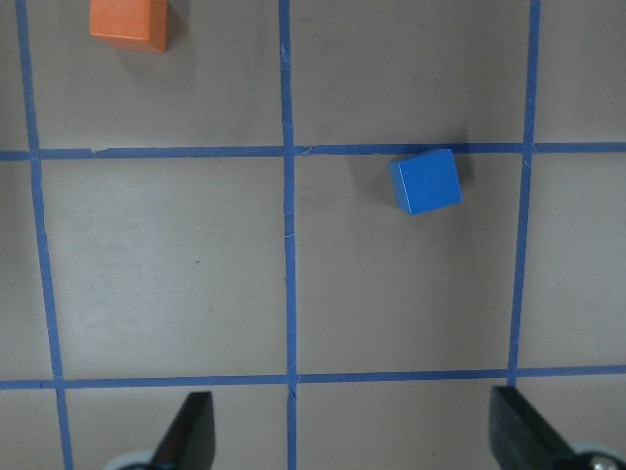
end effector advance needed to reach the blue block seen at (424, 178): 26 cm.
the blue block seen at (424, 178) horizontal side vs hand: Right.
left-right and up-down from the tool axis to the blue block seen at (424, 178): 9 cm to the right / 8 cm up.
